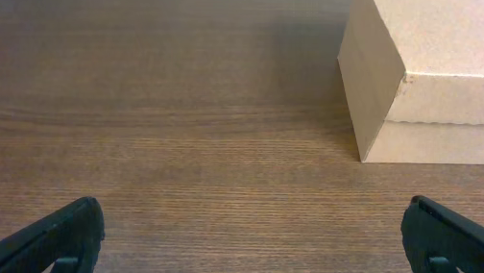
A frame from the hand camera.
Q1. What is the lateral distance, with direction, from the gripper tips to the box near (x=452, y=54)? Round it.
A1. Right: 12 cm.

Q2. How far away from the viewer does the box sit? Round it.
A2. 19 cm.

